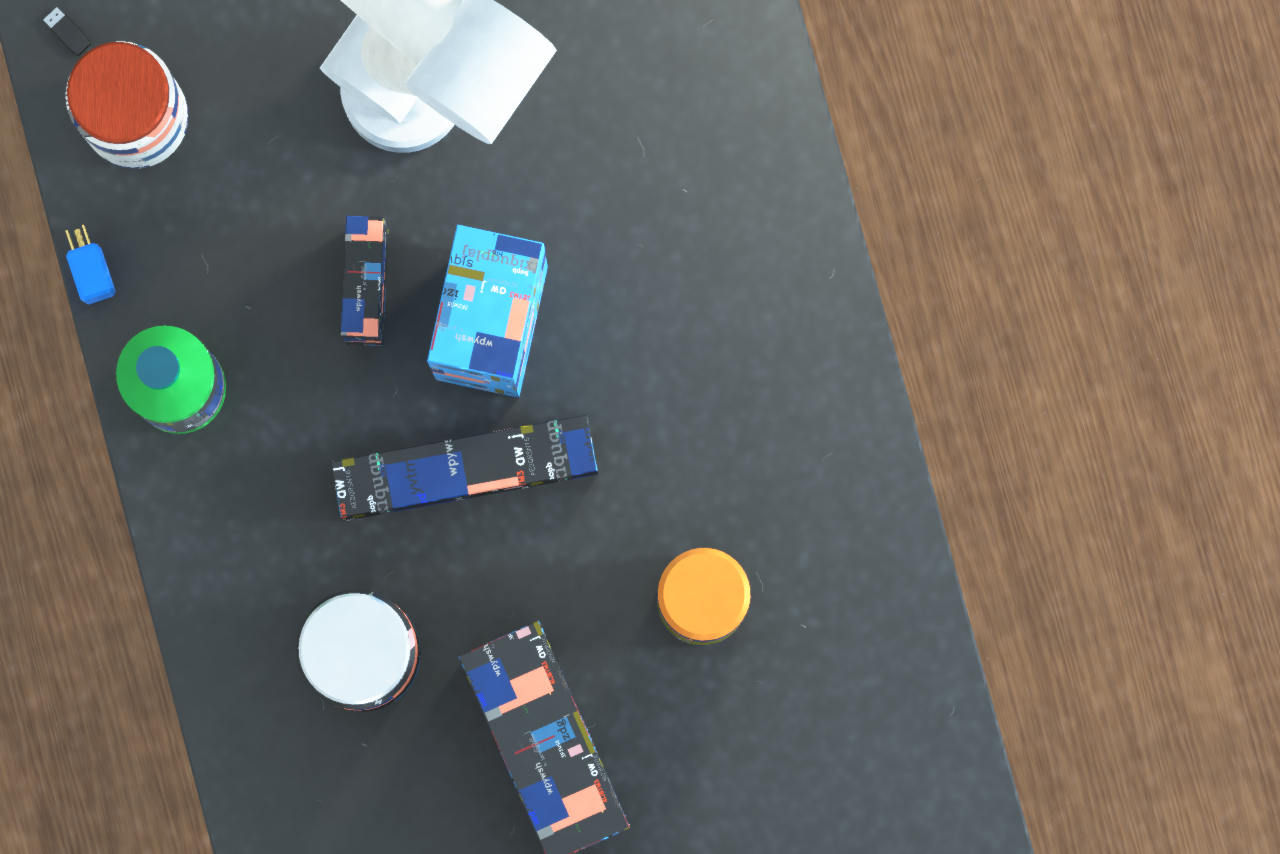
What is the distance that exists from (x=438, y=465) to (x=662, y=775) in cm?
28.2

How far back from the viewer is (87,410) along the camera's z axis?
13.673 ft

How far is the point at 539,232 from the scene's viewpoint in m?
3.559

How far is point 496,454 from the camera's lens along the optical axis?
11.501ft

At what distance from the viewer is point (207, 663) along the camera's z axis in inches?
139.11

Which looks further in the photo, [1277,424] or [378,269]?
[1277,424]

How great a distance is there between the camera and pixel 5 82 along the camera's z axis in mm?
4190

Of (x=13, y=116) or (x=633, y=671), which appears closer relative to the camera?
(x=633, y=671)

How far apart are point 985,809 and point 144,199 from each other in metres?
0.769

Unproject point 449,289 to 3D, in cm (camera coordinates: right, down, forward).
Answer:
(-13.5, -9.8, 340.1)

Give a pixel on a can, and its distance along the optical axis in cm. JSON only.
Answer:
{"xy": [703, 596], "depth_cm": 341.5}

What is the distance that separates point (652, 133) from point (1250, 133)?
81.4 centimetres

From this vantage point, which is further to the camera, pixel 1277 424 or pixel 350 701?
pixel 1277 424

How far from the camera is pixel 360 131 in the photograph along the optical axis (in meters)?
3.533

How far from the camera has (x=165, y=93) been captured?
11.280ft

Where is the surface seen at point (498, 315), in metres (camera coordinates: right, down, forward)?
(-0.100, -0.079, 3.400)

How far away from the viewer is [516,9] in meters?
3.572

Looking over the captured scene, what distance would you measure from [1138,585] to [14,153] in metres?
1.048

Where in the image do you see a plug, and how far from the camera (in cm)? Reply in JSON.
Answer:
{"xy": [67, 32], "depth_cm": 356.3}
